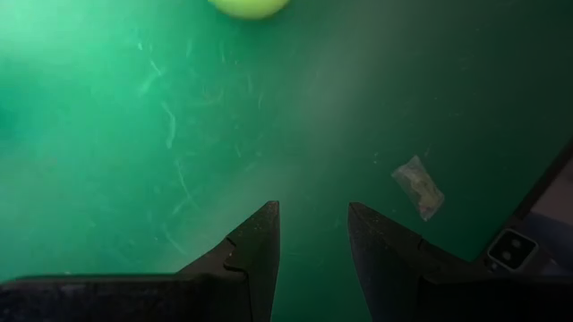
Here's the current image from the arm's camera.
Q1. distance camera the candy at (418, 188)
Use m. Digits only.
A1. 0.350

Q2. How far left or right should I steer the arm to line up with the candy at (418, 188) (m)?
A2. 0.146 to the right

